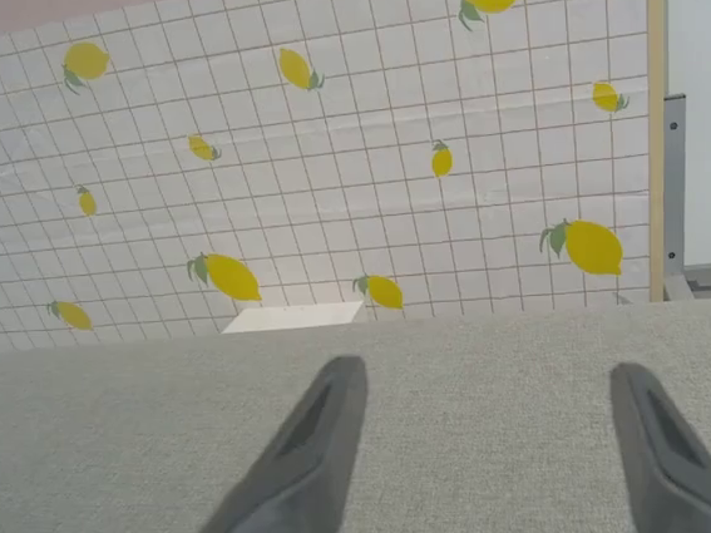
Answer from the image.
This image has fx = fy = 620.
Prompt: Tell me the distance from the viewpoint to pixel (x=320, y=95). Report lengths in cm.
Response: 90 cm or so.

Prompt: Distance of pixel (x=232, y=48) from the lens? Report lengths in cm.
Response: The depth is 91 cm.

Prompt: What distance separates pixel (x=592, y=122) from the camera? Report lengths in cm.
Response: 79 cm, roughly.

Prompt: From where this photo was taken, how far away is pixel (x=655, y=192)? Report lengths in cm.
Response: 80 cm from the camera.

Prompt: Can you estimate how far pixel (x=148, y=236) is from pixel (x=655, y=192)? Report lengths in cm.
Response: Somewhere around 79 cm.

Prompt: What distance is pixel (x=192, y=119) from the camera at? Report lengths in cm.
Response: Maybe 97 cm.

Prompt: How far off is pixel (x=292, y=174) from whoever took this picture? Report lengths in cm.
Response: Maybe 96 cm.

